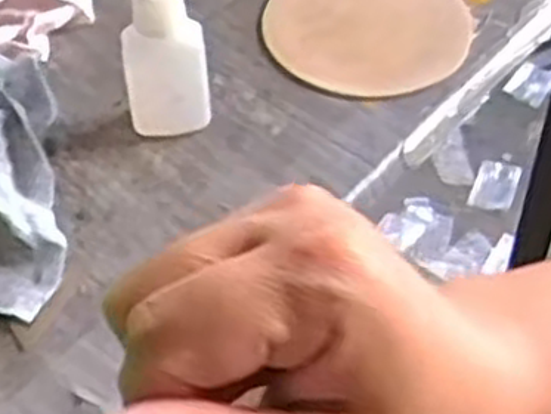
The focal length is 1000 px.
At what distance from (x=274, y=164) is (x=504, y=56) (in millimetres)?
135

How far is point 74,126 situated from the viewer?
1.553ft

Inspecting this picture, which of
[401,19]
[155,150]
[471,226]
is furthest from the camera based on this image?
[471,226]

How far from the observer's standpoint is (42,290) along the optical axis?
1.351 feet

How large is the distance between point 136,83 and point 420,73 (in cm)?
13.9

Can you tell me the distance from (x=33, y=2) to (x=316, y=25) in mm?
142

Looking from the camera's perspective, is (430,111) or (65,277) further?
(430,111)

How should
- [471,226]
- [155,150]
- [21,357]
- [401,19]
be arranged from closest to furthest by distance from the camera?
1. [21,357]
2. [155,150]
3. [401,19]
4. [471,226]

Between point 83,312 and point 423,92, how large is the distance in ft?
0.622

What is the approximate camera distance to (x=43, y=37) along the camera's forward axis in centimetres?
50.1

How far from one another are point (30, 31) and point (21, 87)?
4.3 cm

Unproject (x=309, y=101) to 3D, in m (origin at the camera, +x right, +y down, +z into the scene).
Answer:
(0.016, -0.051, 0.478)

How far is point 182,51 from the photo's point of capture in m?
0.425

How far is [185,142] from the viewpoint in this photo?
0.465 meters

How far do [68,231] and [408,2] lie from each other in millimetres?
218

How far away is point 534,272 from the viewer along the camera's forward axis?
299 mm

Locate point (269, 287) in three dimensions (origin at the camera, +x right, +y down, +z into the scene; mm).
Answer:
(-1, 16, 205)

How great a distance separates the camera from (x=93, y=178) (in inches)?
17.76

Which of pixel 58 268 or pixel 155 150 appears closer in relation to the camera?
pixel 58 268

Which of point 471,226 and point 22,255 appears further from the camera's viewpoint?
point 471,226

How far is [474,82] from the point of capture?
48.5 centimetres

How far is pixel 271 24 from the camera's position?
20.22 inches

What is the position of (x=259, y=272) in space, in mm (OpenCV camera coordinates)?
(-3, 13, 207)
